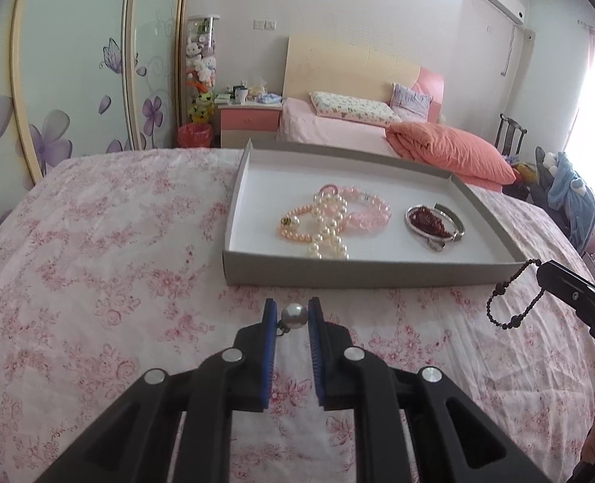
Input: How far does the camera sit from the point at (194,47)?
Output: 132.0 cm.
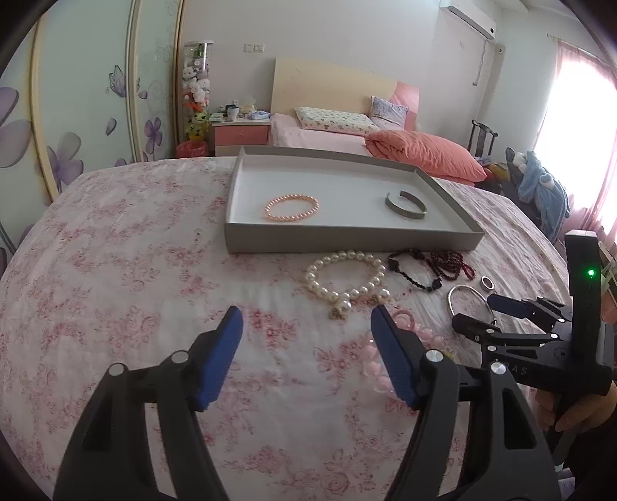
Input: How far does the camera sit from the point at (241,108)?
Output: 167.4 cm.
